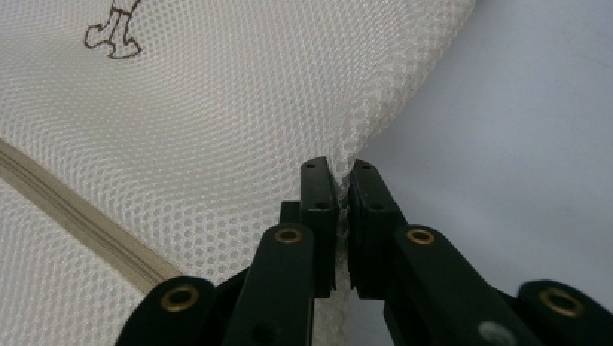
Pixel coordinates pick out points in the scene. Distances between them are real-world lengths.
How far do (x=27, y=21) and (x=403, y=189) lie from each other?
0.892ft

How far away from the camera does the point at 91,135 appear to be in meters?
0.16

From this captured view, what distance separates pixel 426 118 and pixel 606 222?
7.8cm

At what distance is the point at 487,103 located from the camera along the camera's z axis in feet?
0.49

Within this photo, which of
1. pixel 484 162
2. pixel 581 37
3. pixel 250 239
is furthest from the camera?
pixel 581 37

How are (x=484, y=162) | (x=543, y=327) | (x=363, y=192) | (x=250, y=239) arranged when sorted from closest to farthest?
(x=543, y=327) < (x=363, y=192) < (x=250, y=239) < (x=484, y=162)

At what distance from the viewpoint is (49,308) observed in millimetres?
116

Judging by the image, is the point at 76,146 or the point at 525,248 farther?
the point at 76,146

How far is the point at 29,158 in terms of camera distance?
163 mm

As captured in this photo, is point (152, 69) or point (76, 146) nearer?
point (76, 146)

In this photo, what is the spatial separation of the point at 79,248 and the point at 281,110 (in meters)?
0.10

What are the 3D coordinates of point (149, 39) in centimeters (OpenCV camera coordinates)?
(-9.1, -7.8, 18.7)

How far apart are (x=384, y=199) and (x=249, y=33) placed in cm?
13.5

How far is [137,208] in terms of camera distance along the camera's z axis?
127mm

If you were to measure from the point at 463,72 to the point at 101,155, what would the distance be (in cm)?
18.0

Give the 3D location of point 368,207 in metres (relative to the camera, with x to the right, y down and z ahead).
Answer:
(0.014, 0.008, 0.076)

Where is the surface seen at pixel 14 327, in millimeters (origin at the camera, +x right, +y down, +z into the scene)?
(-106, 56, 117)

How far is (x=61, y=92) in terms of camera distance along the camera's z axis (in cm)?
18.2

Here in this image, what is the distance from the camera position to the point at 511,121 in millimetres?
144

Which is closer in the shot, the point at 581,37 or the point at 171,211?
the point at 171,211

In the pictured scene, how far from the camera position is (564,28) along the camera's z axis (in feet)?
0.53

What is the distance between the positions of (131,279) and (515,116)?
0.561 ft

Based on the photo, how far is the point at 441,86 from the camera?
0.514 feet
